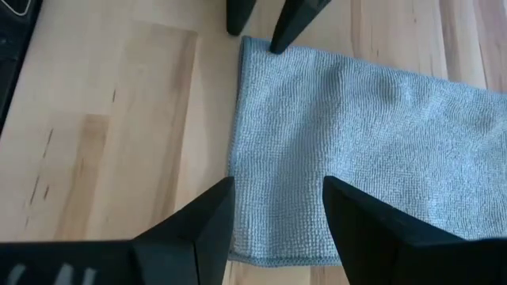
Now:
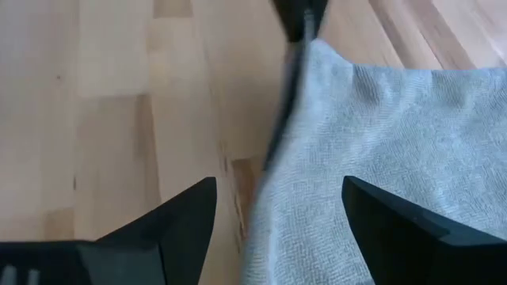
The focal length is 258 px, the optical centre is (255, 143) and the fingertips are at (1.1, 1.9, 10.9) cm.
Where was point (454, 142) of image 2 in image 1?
[465, 163]
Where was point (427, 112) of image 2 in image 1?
[451, 127]
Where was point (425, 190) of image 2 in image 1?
[421, 197]
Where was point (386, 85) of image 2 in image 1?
[408, 88]
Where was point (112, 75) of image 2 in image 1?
[168, 5]
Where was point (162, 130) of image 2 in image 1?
[200, 71]
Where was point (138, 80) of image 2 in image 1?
[189, 17]
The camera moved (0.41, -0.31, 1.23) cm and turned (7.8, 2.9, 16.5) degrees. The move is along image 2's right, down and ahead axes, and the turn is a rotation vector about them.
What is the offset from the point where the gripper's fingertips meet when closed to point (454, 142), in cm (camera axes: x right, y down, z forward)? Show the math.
Match in image 1: (465, 163)
Lens distortion: small
Without the rotation = (465, 163) rotated by (-7.8, -2.9, -16.5) degrees = (447, 140)
Parallax in x = 447 - 454 = -7 px, too small to triangulate
Depth ≈ 20.8 cm
Right of the camera ≈ 16.3 cm
Down from the camera ≈ -0.1 cm
Offset = (right, down, depth) - fingertips = (16.3, -0.1, 20.8) - (1.1, 1.9, 10.9) = (15.2, -2.0, 9.9) cm
Between the fingers? no
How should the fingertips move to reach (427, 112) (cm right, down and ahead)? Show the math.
Match in image 1: (451, 127)
Lens distortion: small
Without the rotation = (451, 127) rotated by (-7.8, -2.9, -16.5) degrees = (422, 111)
Parallax in x = 422 - 427 = -5 px, too small to triangulate
Depth ≈ 21.7 cm
Right of the camera ≈ 14.7 cm
Down from the camera ≈ -2.6 cm
Offset = (right, down, depth) - fingertips = (14.7, -2.6, 21.7) - (1.1, 1.9, 10.9) = (13.6, -4.5, 10.8) cm
Between the fingers? no
